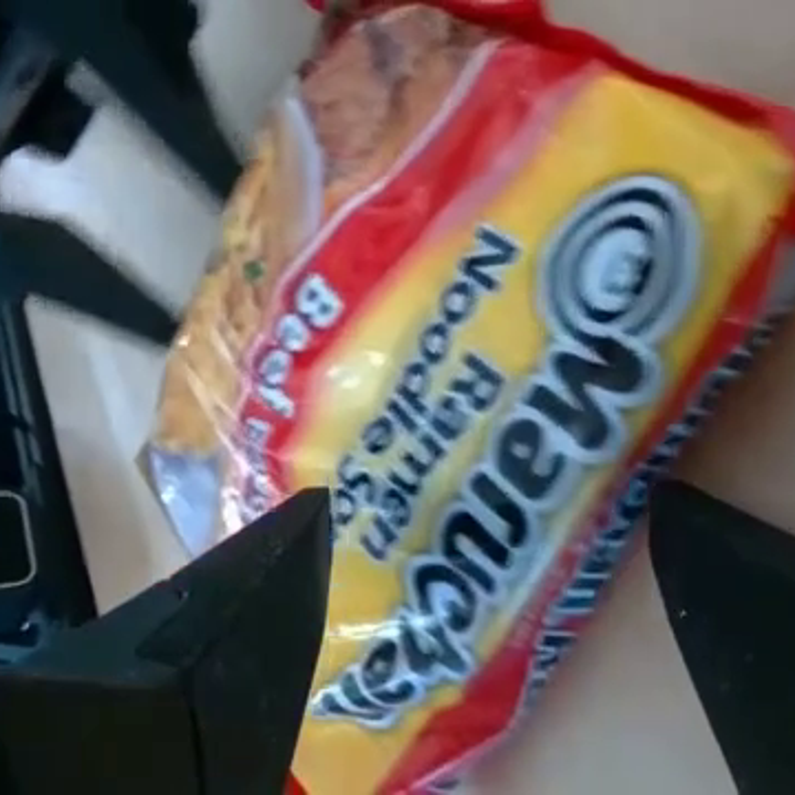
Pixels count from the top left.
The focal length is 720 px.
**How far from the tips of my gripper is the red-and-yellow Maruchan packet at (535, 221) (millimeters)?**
45 mm

